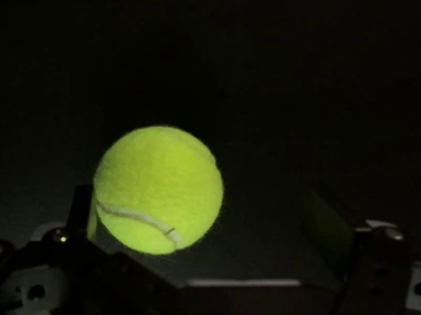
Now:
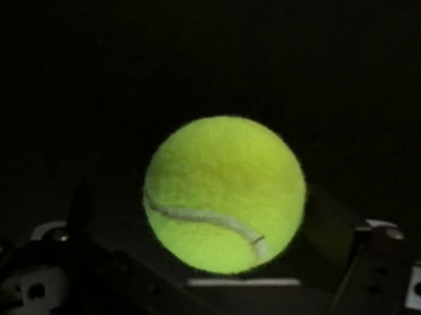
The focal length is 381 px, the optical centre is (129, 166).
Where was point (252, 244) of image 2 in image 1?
[165, 234]
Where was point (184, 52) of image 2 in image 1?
[132, 61]
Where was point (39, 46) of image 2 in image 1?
[5, 53]
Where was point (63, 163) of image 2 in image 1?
[26, 154]
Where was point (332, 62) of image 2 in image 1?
[263, 72]
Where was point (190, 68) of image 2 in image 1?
[137, 75]
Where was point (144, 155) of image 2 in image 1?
[95, 149]
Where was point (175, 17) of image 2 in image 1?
[124, 30]
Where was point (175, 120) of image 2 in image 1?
[123, 120]
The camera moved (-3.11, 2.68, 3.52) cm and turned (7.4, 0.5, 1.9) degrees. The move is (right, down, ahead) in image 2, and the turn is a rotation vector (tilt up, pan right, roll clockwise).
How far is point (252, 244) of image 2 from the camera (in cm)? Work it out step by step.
Same point in image 1: (165, 234)
Lens distortion: small
Without the rotation = (165, 234) rotated by (-7.4, -0.5, -1.9) degrees = (166, 285)
Shift in x = 166 - 252 = -86 px
Pixels from centre = 166 - 129 = 37 px
Depth = (focal length * move right - pixels from centre * move ahead) / shift = (381 * (-3.11) - 37 * 3.52) / (-86) = (-1184.91 - 130.24) / (-86) = -1315.15 / (-86) = 15.3 cm
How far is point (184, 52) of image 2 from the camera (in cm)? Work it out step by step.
Same point in image 1: (132, 61)
Lens distortion: small
Without the rotation = (132, 61) rotated by (-7.4, -0.5, -1.9) degrees = (126, 112)
Shift in y = 112 - 52 = 60 px
Pixels from centre = 112 - 166 = -54 px
Depth = (focal length * move down - pixels from centre * move ahead) / shift = (381 * 2.68 - (-54) * 3.52) / 60 = (1021.08 - (-190.08)) / 60 = 1211.16 / 60 = 20.2 cm
